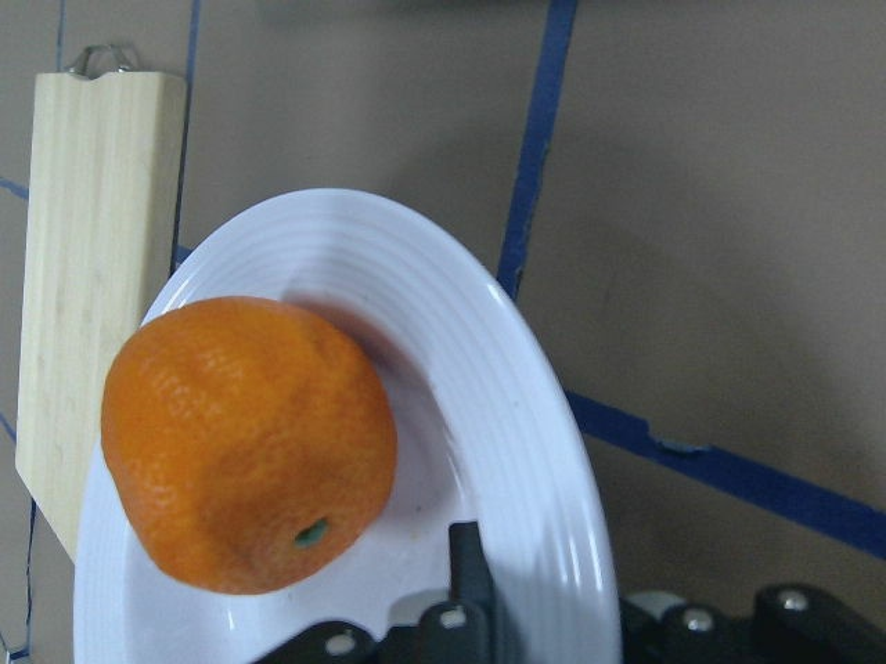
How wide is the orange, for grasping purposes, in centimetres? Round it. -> 7
